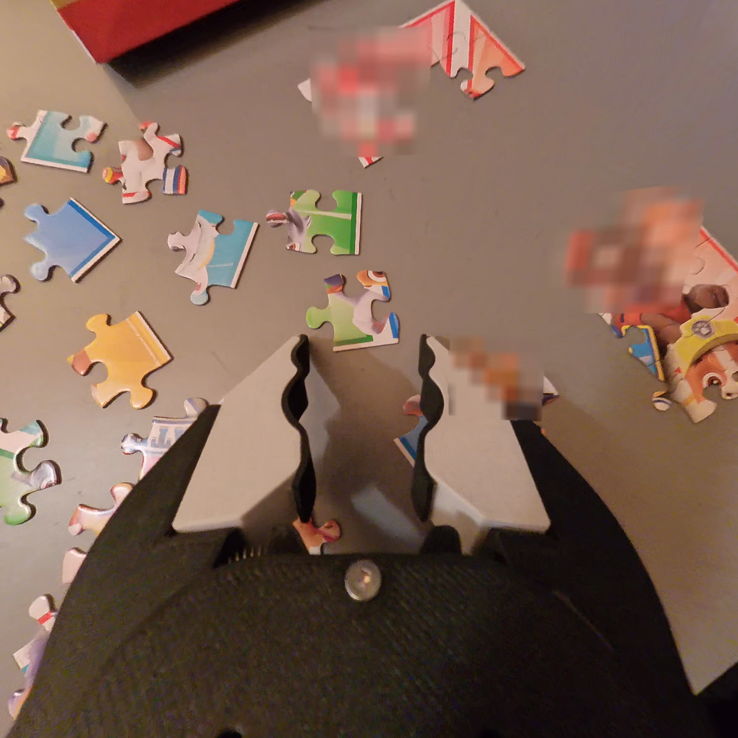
Between the spot at x=219, y=517 and the spot at x=265, y=409, the nearer to the camera turns out to be the spot at x=219, y=517.
The picture puts the spot at x=706, y=73 at a depth of 0.184 m.
As far as I can tell, the spot at x=462, y=207 is 0.169 m from the camera.
When the spot at x=686, y=540 and the spot at x=52, y=77 are compared by camera distance, the farther is the spot at x=52, y=77.
The picture puts the spot at x=691, y=667 at a depth of 0.132 m.
